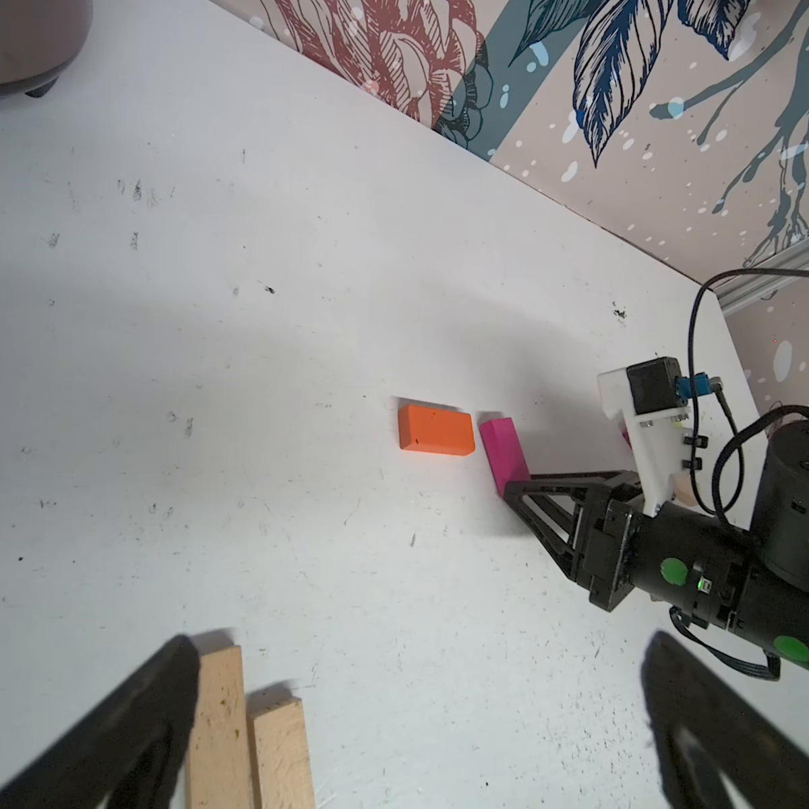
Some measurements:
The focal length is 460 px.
Determine whether the gripper is lined up with the orange block at (431,431) to a tolerance of 40 millimeters. Reply YES or NO.
NO
Vertically, in the tool's frame, how far is it from the tool tip's line to the wood block at (279,726)? I need it in millimeters. Tell me briefly.
148 millimeters down in the tool frame.
After a 420 millimeters push forward along its pointing axis, is the end effector still shy of the pink block at (499,433)? Reply YES or NO.
NO
